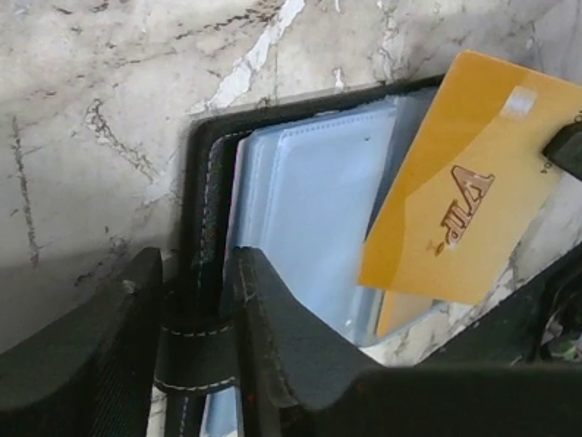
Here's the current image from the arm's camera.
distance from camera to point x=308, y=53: 164 mm
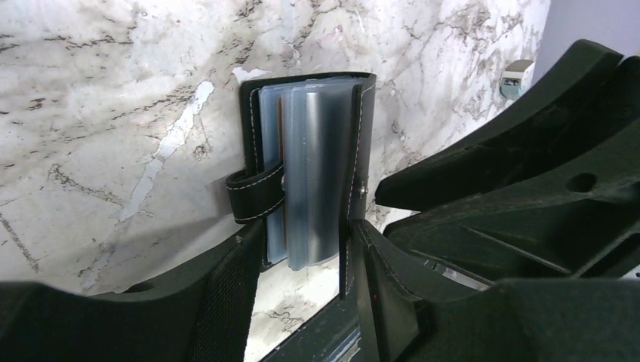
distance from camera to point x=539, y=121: 154 mm
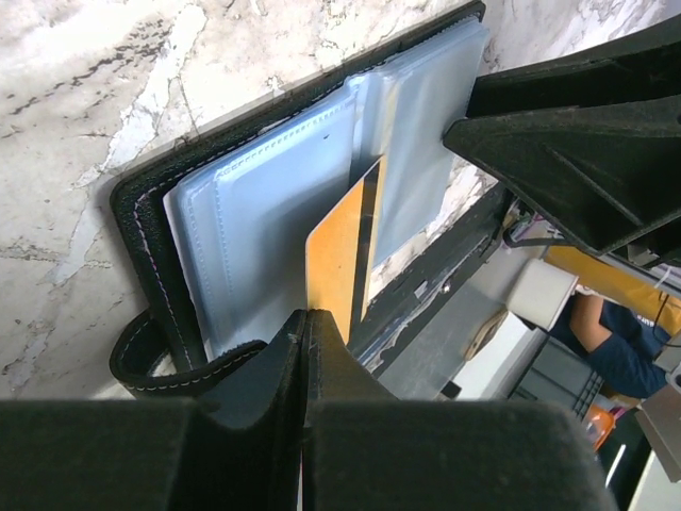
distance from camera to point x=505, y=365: 2609 mm
